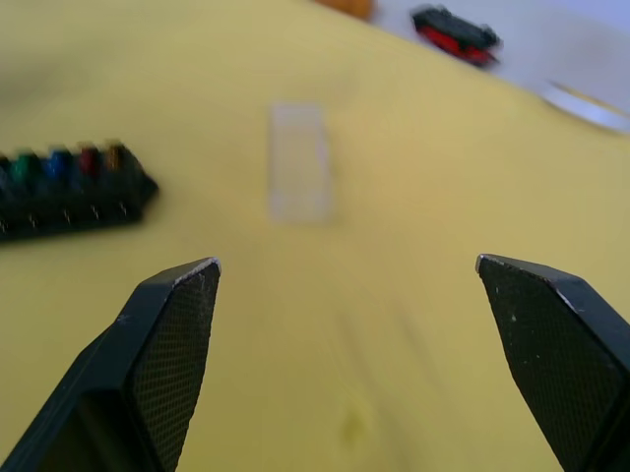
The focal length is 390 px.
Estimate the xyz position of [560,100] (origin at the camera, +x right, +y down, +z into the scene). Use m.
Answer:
(0.222, -0.121, 0.348)

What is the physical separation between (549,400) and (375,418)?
0.338 feet

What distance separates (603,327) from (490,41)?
17.01 inches

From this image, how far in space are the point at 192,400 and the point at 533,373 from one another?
0.227ft

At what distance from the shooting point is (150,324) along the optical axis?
2.51 inches

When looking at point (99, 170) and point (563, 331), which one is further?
point (99, 170)

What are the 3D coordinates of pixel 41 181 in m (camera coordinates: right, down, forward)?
(-0.146, -0.028, 0.204)

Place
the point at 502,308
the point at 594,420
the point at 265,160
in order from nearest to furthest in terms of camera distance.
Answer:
the point at 594,420, the point at 502,308, the point at 265,160

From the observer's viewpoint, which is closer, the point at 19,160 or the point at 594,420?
the point at 594,420

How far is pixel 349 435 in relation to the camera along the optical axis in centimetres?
15.9

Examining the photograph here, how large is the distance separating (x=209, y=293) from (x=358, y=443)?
4.06 inches

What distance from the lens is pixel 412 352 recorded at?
175 mm

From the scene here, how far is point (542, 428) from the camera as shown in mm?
75

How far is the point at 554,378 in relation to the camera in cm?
7.1

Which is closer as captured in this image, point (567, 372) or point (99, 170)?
point (567, 372)

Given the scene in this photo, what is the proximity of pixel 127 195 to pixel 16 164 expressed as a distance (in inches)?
2.26

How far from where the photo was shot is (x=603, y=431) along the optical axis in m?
0.060

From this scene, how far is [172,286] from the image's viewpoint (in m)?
0.073

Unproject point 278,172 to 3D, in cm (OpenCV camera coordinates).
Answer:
(-2.5, -4.0, 25.7)

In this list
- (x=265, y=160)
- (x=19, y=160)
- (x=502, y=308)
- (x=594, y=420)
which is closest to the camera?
(x=594, y=420)

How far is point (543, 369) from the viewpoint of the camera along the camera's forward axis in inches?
2.92

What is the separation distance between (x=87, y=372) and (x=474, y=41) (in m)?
0.456

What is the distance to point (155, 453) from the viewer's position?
6.2 centimetres
